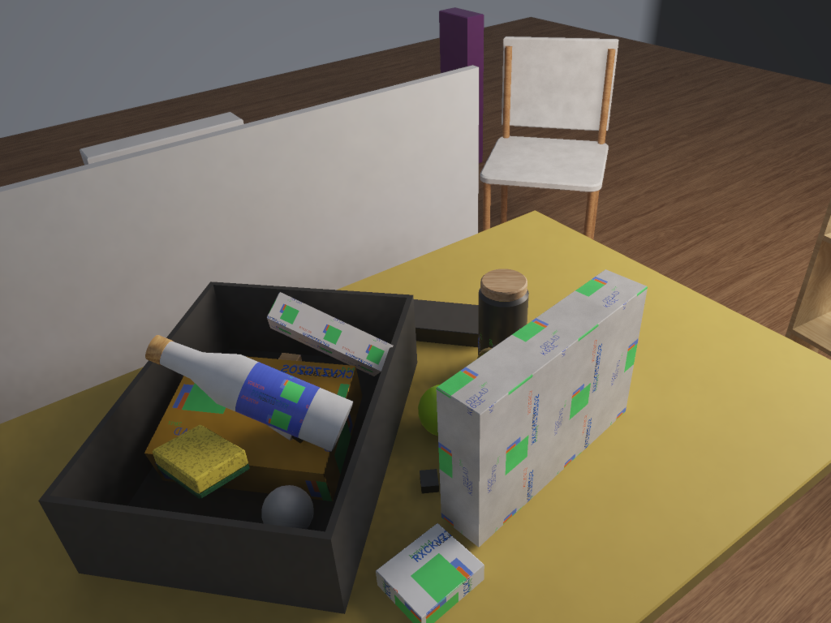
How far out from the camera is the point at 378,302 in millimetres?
949

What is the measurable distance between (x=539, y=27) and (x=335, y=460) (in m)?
6.100

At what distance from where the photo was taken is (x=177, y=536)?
665mm

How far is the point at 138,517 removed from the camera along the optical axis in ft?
2.157

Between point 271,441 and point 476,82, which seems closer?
point 271,441

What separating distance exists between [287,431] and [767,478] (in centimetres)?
55.9

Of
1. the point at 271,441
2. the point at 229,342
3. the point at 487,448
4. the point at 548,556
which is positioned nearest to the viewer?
the point at 487,448

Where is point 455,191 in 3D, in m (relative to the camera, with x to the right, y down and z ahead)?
(0.088, -0.265, 1.503)

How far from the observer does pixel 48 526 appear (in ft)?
2.614

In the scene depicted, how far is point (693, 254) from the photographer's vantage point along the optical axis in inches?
112.93

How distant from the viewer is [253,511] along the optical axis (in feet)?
2.612

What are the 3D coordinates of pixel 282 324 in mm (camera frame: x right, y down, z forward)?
(-162, 16, 830)

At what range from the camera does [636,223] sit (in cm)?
310.8

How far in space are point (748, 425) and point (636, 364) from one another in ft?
0.549

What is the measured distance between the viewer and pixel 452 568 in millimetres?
696

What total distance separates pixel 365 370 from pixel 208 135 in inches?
20.47

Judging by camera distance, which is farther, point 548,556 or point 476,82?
point 476,82

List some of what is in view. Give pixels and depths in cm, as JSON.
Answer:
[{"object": "box", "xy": [536, 403], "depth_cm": 70.4}]
